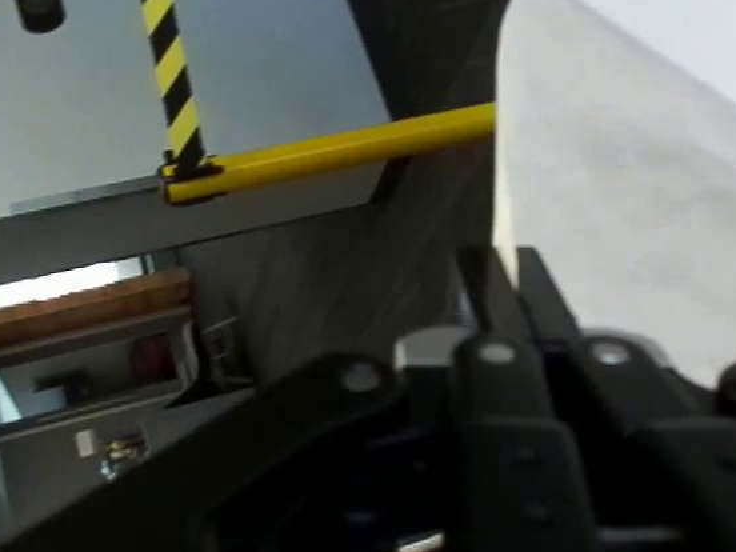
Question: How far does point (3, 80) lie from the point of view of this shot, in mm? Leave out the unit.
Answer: 2948

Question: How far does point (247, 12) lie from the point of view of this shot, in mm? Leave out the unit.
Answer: 3406

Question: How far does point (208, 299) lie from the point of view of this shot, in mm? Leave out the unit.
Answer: 7899

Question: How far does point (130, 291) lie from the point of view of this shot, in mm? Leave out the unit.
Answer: 7747

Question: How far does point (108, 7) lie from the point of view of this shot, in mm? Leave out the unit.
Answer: 3102

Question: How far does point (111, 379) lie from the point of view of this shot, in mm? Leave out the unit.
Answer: 7615

